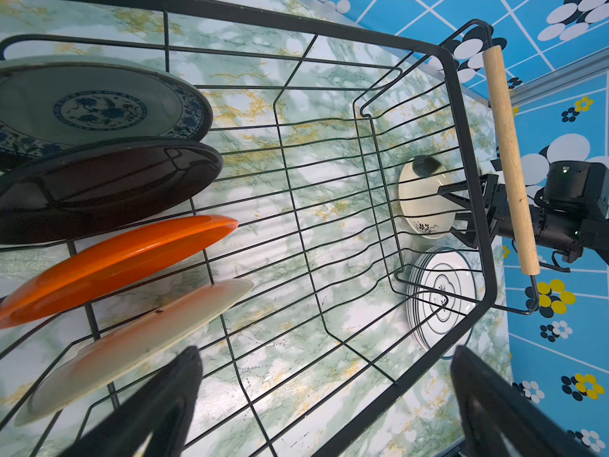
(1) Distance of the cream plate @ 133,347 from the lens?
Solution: approximately 15.5 centimetres
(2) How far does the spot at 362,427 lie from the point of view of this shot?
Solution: approximately 21.4 centimetres
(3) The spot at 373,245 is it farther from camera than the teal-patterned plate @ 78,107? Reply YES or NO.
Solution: YES
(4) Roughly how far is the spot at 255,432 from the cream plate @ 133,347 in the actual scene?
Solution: approximately 24.2 centimetres
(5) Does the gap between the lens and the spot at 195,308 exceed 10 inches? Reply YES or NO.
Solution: NO
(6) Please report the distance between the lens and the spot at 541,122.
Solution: approximately 59.8 centimetres
